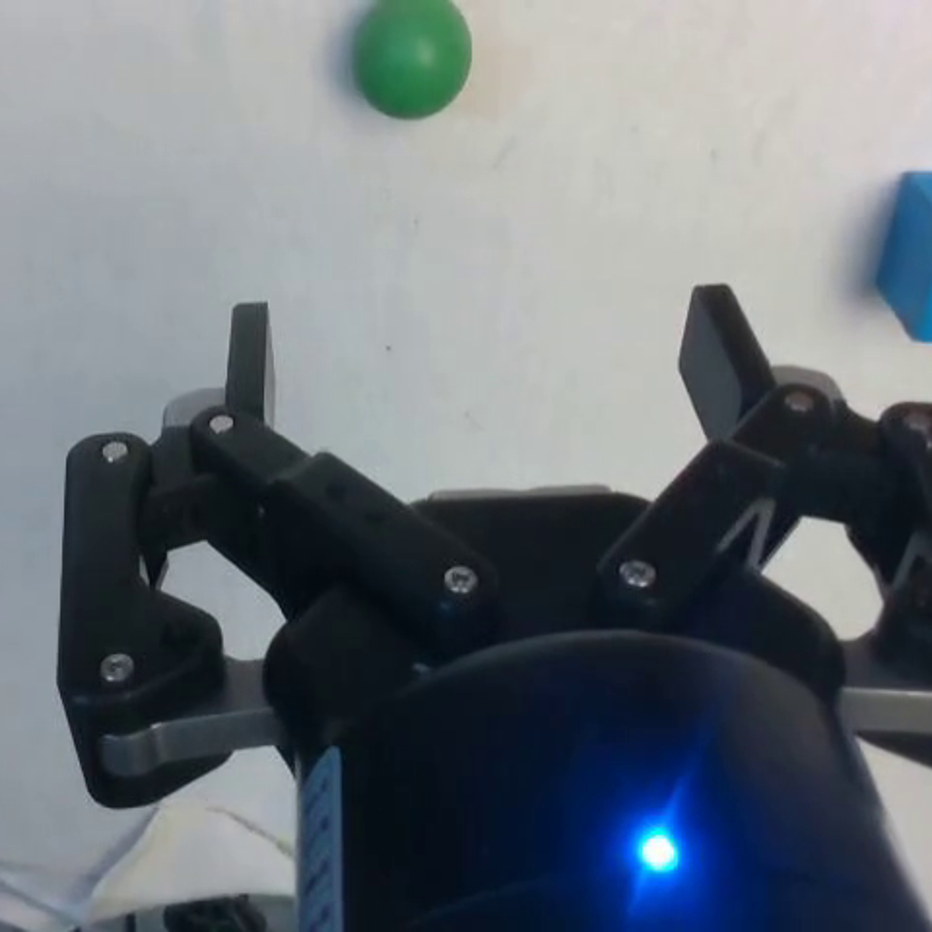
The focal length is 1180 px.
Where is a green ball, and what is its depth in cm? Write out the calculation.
Position in the image: (410, 55)
Edges: (350, 60), (472, 60)
Span in the image = 472 − 350 = 122 px
Real span ≈ 4.4 cm
Distance from the camera = focal length × real span / span in the image = 1180 × 4.4 / 122 = 42.6 cm
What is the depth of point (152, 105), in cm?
46.9
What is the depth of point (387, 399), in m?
0.549
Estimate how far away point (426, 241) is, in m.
0.499
